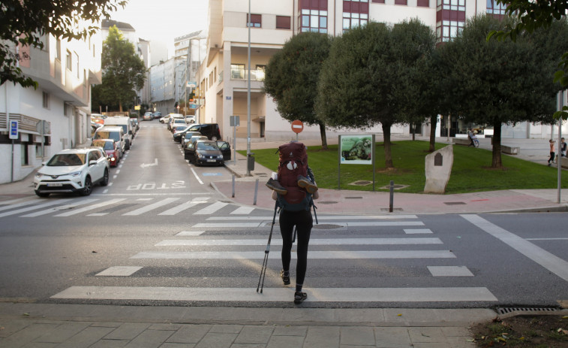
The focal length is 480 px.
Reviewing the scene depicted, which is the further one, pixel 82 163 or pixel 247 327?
pixel 82 163

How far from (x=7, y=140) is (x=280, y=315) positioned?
73.5 ft

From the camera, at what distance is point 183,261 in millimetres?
7742

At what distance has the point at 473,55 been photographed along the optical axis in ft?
66.9

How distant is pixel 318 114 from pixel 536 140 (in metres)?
28.9

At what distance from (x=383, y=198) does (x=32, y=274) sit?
40.7 feet

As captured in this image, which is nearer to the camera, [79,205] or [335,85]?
[79,205]

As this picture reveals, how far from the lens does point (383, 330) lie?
4.62 meters

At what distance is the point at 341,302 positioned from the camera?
18.5ft

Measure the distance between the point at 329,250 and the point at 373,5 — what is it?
41.1 m

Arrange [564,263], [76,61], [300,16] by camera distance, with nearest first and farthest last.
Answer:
[564,263], [76,61], [300,16]

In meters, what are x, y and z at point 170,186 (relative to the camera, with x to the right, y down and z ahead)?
(-5.28, 0.56, 22.20)

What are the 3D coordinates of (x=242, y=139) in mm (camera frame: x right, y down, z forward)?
(-4213, -3523, 48625)

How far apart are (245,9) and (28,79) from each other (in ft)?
128

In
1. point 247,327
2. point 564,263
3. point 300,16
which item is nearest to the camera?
point 247,327

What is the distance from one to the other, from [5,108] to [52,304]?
68.3ft

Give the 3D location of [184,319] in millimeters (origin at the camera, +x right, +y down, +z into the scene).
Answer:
(-1061, 1539, 5062)

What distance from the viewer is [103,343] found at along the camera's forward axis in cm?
434

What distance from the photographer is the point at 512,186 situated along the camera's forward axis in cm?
1872

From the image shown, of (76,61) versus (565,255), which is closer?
(565,255)

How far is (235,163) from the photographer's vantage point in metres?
30.9

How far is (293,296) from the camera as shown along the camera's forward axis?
19.3 ft

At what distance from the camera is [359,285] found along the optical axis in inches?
248
